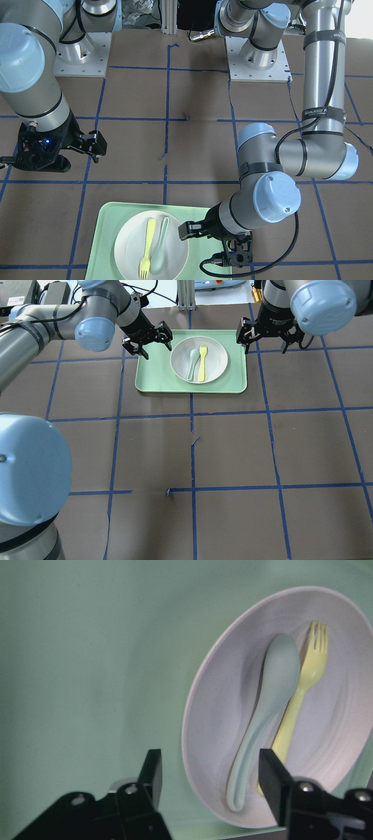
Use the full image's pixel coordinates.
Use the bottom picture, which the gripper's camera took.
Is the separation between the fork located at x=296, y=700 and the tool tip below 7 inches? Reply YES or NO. YES.
